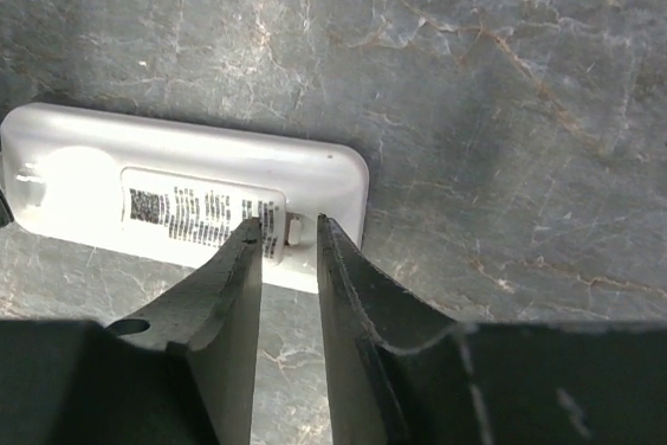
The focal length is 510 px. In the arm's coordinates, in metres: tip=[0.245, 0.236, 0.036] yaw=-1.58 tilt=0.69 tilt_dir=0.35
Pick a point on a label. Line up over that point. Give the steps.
Label: pixel (193, 210)
Spot straight below the gripper: (297, 217)
Error right in the picture ≈ -0.034 m
Error up in the picture ≈ 0.000 m
Picture right, in the arm's axes = (cos(yaw), sin(yaw)) = (cos(-1.58), sin(-1.58)) = (-0.009, -1.000)
Picture up, in the arm's axes = (-sin(yaw), cos(yaw)) = (1.000, -0.009)
Move = error right × picture right + error up × picture up = -0.034 × (-0.009, -1.000) + 0.000 × (1.000, -0.009) = (0.000, 0.034) m
New position = tip + move = (0.245, 0.236) + (0.000, 0.034) = (0.245, 0.270) m
Length of the move = √(0.000² + 0.034²) = 0.034 m
Lined up before moving (within 0.02 m)? 0.034 ≥ 0.02, so no
